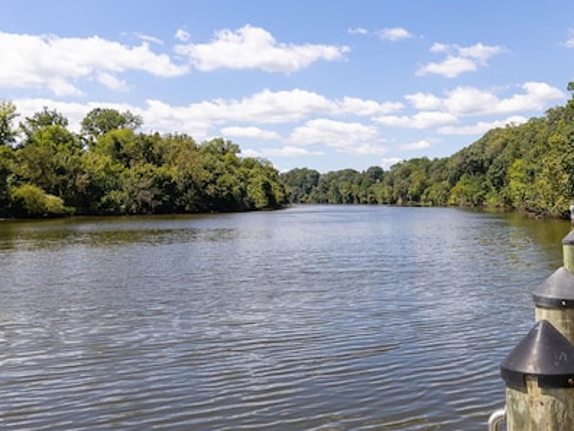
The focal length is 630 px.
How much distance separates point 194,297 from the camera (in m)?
18.1

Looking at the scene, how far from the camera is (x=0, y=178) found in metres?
79.8

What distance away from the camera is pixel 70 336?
13.2 meters

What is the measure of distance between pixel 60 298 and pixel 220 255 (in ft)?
44.6

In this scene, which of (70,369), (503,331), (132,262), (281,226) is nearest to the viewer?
(70,369)

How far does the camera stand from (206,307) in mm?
16460

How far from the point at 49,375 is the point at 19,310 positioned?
21.5 feet

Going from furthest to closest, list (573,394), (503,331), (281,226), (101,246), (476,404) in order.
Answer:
(281,226)
(101,246)
(503,331)
(476,404)
(573,394)

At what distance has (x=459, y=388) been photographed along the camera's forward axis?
358 inches

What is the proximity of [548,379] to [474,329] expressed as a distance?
1084cm

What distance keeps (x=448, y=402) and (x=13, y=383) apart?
6.56m

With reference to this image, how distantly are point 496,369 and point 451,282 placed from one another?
410 inches

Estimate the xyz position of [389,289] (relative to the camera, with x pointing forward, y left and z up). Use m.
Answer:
(18.85, -3.08, -2.23)

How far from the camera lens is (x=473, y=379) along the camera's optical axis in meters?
9.48

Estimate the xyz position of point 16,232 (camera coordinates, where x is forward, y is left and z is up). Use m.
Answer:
(50.64, 21.22, -1.29)

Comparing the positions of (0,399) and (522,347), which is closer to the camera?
(522,347)

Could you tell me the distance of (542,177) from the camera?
6930 cm

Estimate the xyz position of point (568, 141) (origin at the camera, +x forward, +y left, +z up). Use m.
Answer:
(61.75, -28.21, 7.44)

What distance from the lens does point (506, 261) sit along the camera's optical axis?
26610 mm

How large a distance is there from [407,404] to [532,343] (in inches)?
238

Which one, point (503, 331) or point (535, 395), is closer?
point (535, 395)

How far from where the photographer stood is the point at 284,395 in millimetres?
9040

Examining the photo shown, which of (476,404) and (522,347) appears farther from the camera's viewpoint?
(476,404)
